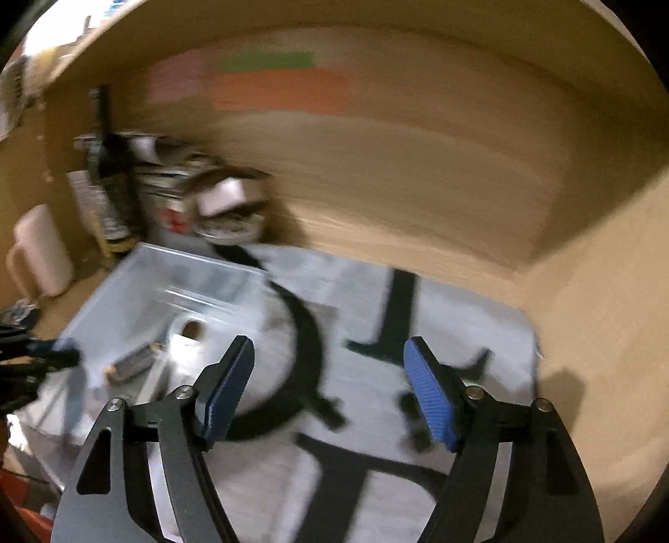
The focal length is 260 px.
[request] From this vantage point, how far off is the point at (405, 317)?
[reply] 298 mm
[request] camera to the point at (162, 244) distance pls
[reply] 334 mm
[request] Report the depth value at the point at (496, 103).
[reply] 207 mm
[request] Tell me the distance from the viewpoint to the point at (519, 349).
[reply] 244 mm
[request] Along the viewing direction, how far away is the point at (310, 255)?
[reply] 370 mm
